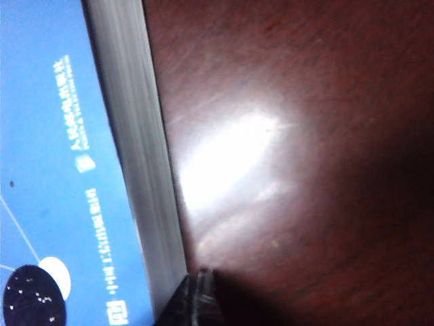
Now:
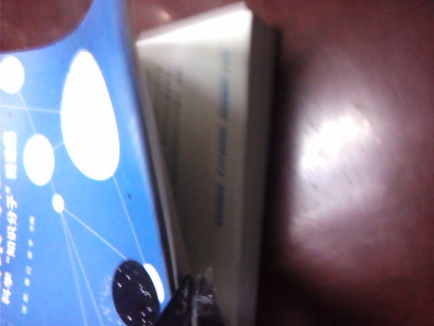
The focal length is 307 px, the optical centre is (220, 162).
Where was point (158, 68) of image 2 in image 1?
out of view
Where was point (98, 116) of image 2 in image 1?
out of view
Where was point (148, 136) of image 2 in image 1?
out of view
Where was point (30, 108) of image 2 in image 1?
out of view
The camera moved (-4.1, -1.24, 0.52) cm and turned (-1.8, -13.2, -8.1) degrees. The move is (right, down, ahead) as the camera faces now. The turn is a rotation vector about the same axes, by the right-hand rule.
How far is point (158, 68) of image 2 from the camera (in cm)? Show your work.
Match in image 1: out of view, so can't triangulate
Depth by eye ≈ 14.1 cm
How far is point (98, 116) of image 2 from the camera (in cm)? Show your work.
Match in image 1: out of view, so can't triangulate
Depth by eye ≈ 11.6 cm
